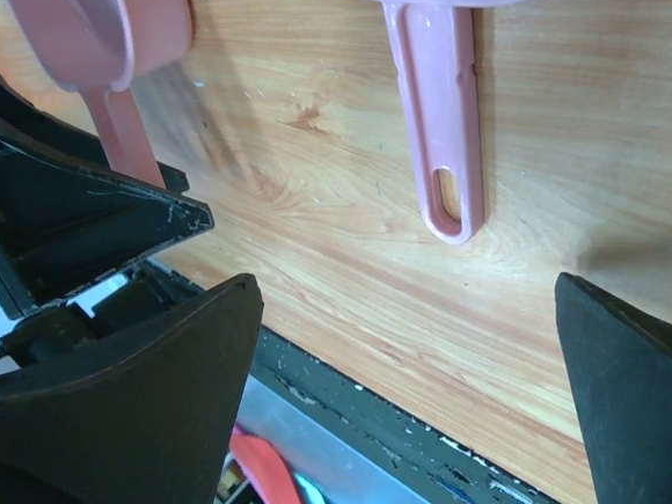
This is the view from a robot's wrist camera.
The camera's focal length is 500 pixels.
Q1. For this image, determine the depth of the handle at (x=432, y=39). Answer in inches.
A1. 5.1 in, roughly.

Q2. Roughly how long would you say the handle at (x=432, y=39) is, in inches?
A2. It's 2.9 in long.

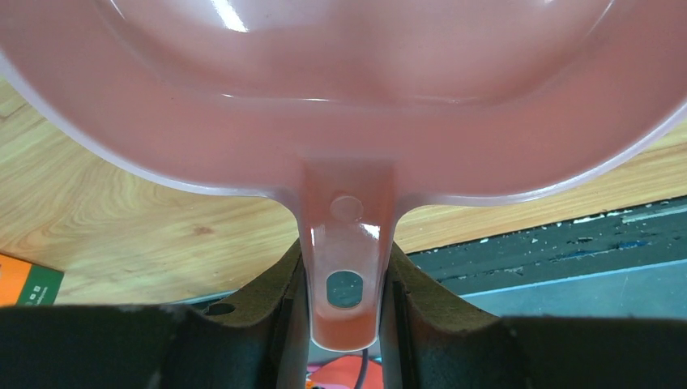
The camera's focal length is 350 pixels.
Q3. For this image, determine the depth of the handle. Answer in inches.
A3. 3.7 in, roughly.

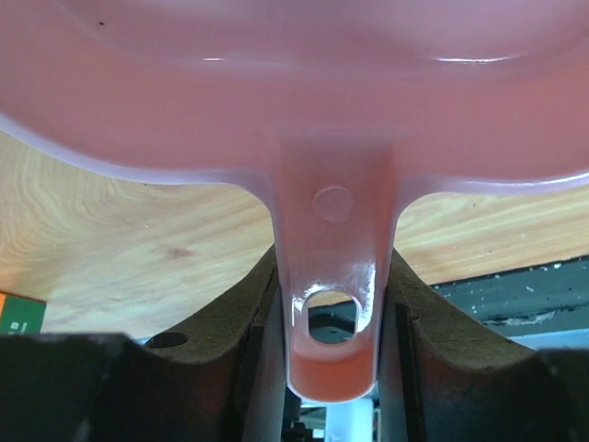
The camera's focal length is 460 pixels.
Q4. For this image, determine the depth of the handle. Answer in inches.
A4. 3.7 in, roughly.

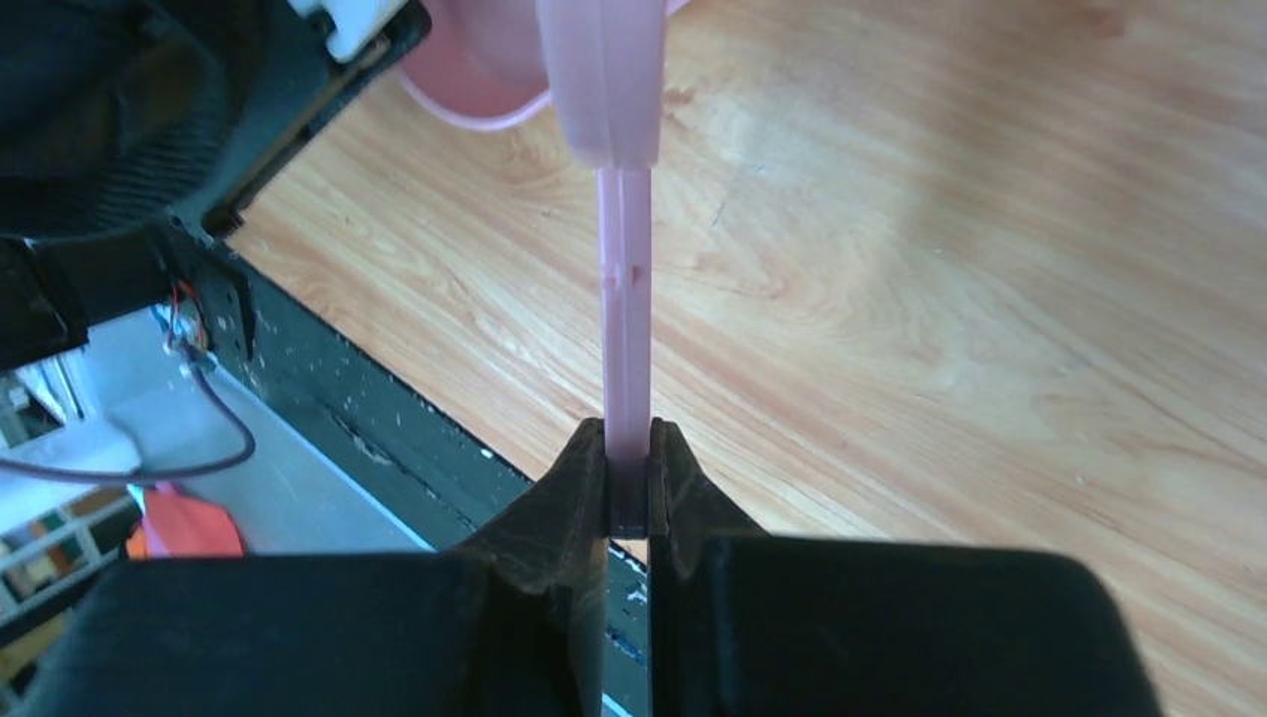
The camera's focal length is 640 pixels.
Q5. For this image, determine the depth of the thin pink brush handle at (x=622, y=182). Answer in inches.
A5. 4.1 in, roughly.

